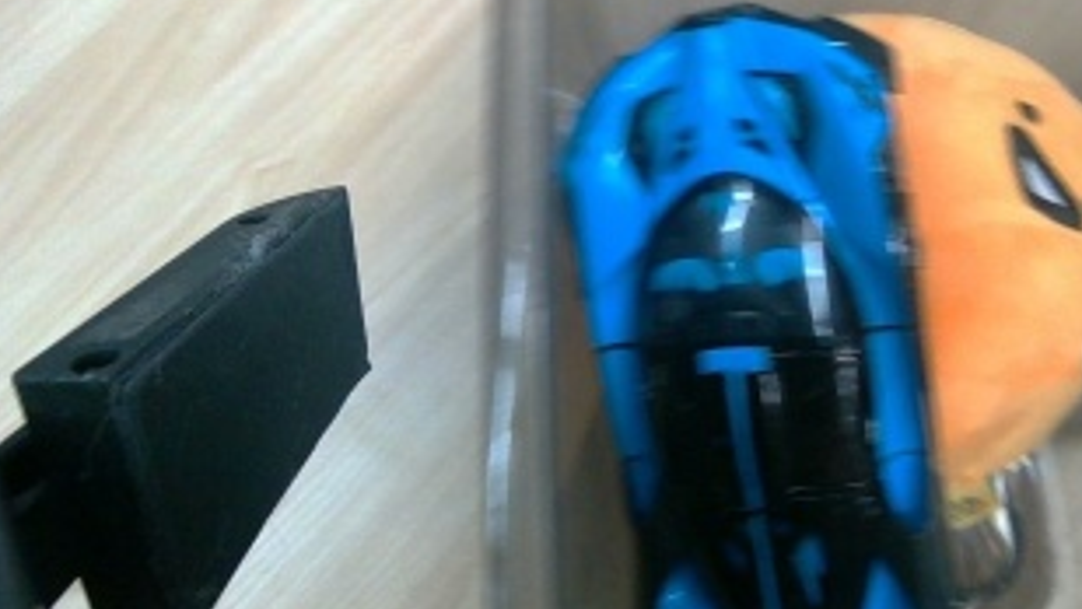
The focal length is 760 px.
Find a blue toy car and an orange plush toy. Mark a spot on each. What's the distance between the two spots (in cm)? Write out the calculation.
Blue toy car: pixel (740, 236), depth ≈ 13.7 cm
Orange plush toy: pixel (1017, 180), depth ≈ 17.0 cm
Offset in the image plane ≈ 6.7 cm
Depth offset = 17.0 - 13.7 = 3.3 cm
Total distance = √(offset in the image plane² + depth offset²) = √(6.7² + 3.3²) = 7.5 cm
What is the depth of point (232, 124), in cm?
28.6
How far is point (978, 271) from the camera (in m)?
0.162
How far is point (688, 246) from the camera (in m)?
0.140
